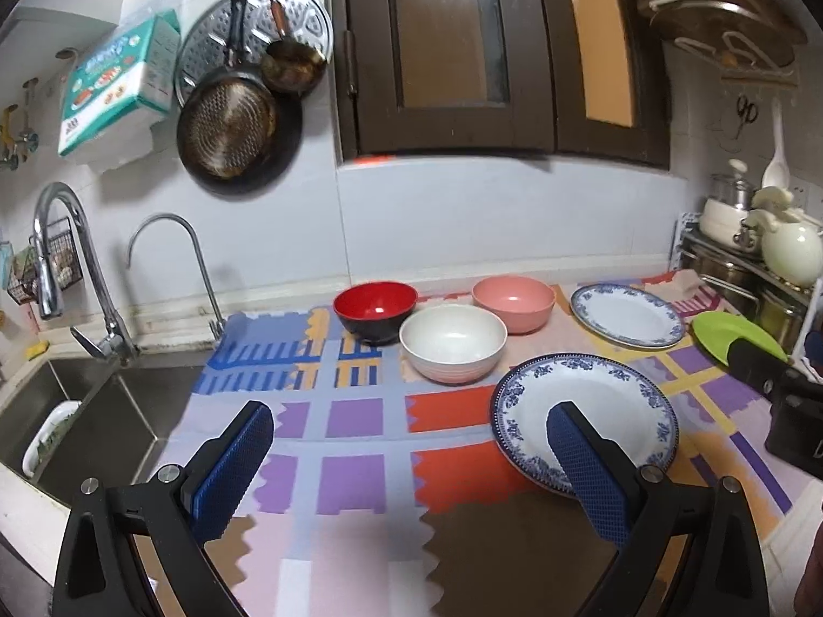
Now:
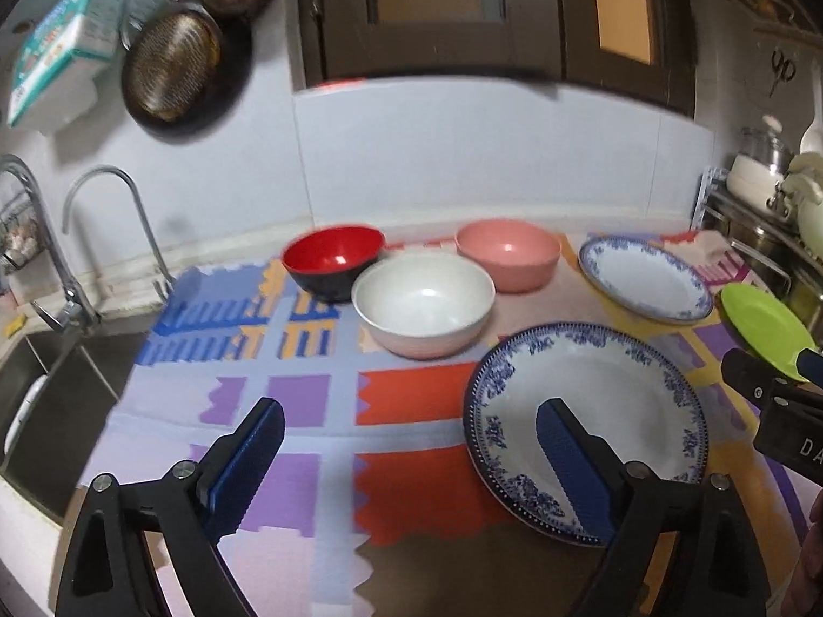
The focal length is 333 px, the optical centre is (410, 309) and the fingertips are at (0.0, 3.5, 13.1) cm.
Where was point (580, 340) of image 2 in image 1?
[572, 366]
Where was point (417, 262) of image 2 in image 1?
[444, 311]
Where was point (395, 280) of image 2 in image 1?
[428, 325]
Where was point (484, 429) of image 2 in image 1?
[506, 428]
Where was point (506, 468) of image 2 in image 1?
[524, 452]
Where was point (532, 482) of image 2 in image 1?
[544, 461]
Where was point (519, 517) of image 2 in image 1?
[538, 483]
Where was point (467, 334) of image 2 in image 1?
[486, 365]
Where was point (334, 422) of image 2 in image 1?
[391, 431]
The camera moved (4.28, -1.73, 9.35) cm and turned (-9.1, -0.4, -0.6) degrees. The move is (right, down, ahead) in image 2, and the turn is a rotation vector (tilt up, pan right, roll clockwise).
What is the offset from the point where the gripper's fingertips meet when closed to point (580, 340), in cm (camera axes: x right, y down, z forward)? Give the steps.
In image 1: (572, 366)
Lens distortion: too large to triangulate
Depth ≈ 29.3 cm
Right of the camera ≈ 16.6 cm
Down from the camera ≈ 3.1 cm
Offset = (right, down, depth) - fingertips = (16.6, 3.1, 29.3) - (0.0, 3.5, 13.1) = (16.6, -0.4, 16.2) cm
Between the fingers? no
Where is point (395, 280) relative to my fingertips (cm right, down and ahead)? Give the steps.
In image 1: (428, 325)
Lens distortion: small
Corrected for the turn = (428, 325) rotated by (9.1, 0.4, 0.6) degrees = (431, 272)
Shift in x = 431 - 395 = 36 px
Pixels from centre = 431 - 410 = 21 px
Depth = (focal length × move right - pixels from centre × move ahead) / shift = (333 × 4.28 - 21 × 9.35) / 36 = (1425.24 - 196.35) / 36 = 1228.89 / 36 = 34.1 cm
Right of the camera = (x - centre x) × depth / focal length = (395 - 410) × 34.1 / 333 = -1.5 cm
Down from the camera = (y - centre y) × depth / focal length = (280 - 309) × 34.1 / 333 = -3.0 cm
Offset = (right, down, depth) - fingertips = (-1.5, -3.0, 34.1) - (0.0, 3.5, 13.1) = (-1.5, -6.5, 21.0) cm
Between the fingers? no
